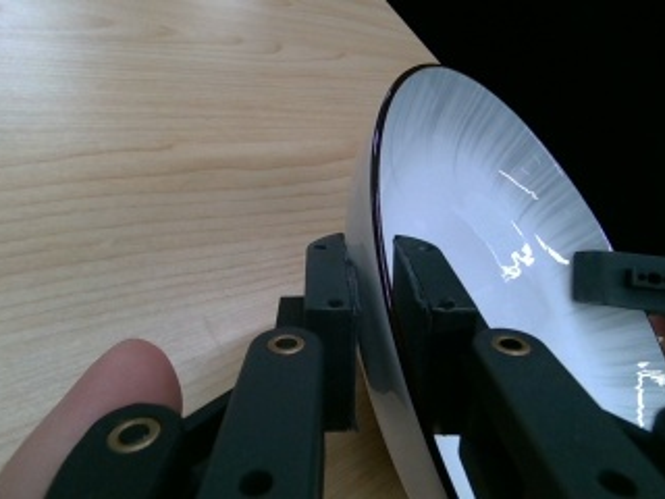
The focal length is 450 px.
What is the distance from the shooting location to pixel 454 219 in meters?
0.191

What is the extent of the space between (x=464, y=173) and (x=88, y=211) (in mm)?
153

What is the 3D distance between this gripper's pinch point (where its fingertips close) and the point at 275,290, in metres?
0.089

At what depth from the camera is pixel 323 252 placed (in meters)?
0.099

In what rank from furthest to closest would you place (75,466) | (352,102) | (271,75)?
(352,102)
(271,75)
(75,466)

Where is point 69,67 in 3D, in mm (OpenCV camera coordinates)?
(-123, -85, 208)

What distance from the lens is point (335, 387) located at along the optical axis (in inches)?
3.13

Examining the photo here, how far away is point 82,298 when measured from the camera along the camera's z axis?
5.95 inches

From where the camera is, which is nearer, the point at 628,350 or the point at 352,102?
the point at 628,350

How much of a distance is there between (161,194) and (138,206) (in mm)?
13

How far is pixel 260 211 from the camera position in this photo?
0.217 metres

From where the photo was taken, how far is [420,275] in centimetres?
8.8

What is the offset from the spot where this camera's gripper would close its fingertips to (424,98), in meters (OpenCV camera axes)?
(0.027, -0.066, 0.064)

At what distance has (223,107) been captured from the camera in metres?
0.251

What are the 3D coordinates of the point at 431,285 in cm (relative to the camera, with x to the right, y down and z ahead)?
(1.8, 0.7, 8.4)

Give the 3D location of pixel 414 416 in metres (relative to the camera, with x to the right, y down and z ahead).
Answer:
(0.014, 0.029, 0.077)

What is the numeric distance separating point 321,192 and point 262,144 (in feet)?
0.137

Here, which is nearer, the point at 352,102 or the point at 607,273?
the point at 607,273

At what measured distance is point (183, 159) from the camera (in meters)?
0.211

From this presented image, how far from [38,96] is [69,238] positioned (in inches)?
2.91

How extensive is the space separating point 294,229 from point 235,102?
0.300ft

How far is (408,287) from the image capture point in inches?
3.48

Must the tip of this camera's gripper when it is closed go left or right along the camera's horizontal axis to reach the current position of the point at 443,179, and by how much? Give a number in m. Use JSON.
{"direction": "right", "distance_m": 0.037}

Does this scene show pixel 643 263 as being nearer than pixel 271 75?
Yes

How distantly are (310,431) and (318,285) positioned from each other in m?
0.034

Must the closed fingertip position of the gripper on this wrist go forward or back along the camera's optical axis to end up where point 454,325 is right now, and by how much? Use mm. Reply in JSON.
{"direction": "back", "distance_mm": 36}

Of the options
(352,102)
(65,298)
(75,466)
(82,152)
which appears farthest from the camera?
(352,102)
